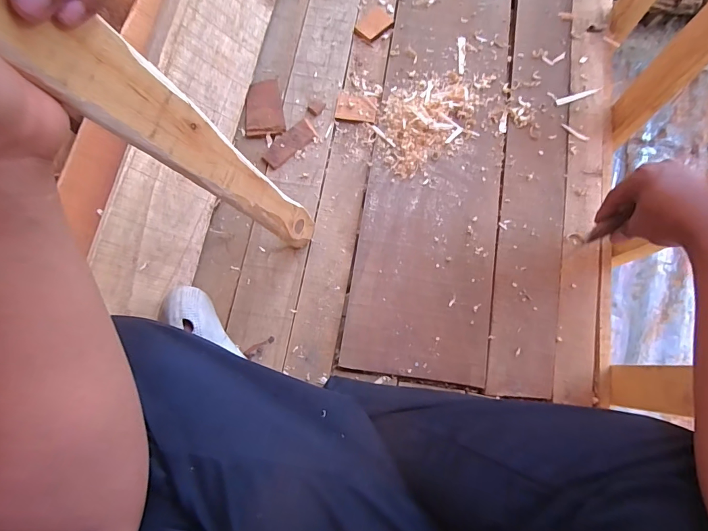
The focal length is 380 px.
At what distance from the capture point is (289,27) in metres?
0.645

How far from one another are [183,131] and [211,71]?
1.209ft

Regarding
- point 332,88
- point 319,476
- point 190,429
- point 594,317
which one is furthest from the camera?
point 332,88

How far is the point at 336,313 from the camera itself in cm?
53.0

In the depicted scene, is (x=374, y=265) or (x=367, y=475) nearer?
(x=367, y=475)

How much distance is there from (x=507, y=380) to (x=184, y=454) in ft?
1.305

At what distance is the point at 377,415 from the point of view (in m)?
0.407

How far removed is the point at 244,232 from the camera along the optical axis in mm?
554

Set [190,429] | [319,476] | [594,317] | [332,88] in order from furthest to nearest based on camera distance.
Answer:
1. [332,88]
2. [594,317]
3. [319,476]
4. [190,429]

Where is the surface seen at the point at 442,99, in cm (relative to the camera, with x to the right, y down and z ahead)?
(13.7, -25.7, 59.5)

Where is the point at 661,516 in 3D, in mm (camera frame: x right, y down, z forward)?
(225, 184, 281)

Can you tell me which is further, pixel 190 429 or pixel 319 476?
pixel 319 476

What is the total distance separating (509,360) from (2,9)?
1.813 ft

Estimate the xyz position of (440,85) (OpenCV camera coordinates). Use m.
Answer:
(0.137, -0.285, 0.609)

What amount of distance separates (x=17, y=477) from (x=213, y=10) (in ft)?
2.009

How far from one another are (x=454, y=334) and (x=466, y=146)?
0.286 m

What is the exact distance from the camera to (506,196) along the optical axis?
0.568 meters

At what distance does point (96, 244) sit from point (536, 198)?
0.586 m

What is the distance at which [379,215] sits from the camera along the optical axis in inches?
22.02

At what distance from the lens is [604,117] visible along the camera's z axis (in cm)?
60.1

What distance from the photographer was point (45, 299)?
0.665 ft

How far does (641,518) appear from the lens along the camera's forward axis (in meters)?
0.284

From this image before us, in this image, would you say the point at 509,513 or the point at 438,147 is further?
the point at 438,147
